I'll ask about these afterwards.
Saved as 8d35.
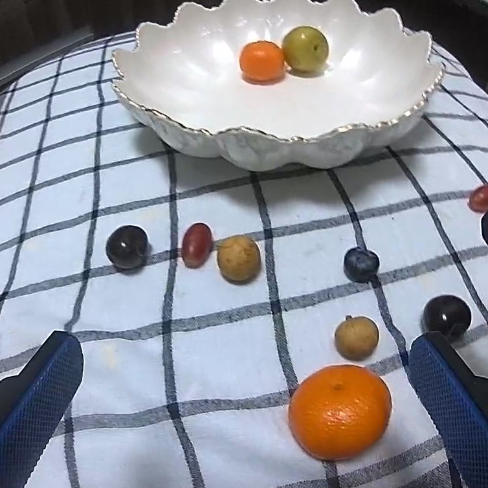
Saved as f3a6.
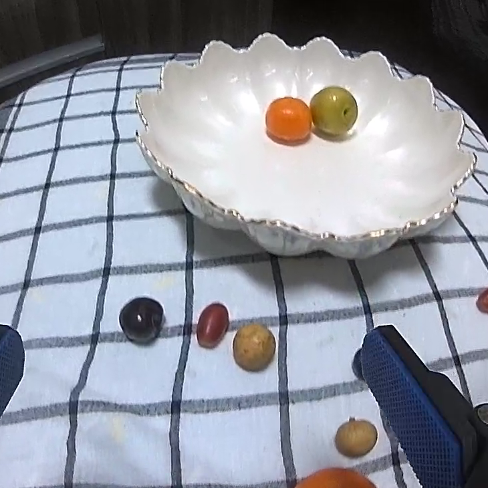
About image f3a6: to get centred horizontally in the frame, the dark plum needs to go right.
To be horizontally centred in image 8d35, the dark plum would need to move left.
